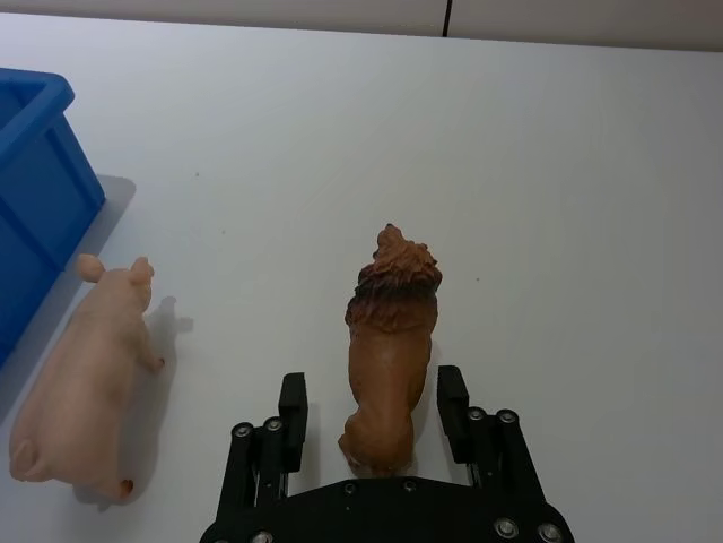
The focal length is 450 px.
Measure how far the spot at pixel 452,28 and the reddish-brown doll seen at 390,341 are from each other. A rough figure will do.
36 centimetres.
what is distance of the white table seen at 588,204 to the camera
A rough figure will do.
28 centimetres.
Distance of the spot at pixel 357,165 from the lens? A rough figure will do.
30 centimetres.
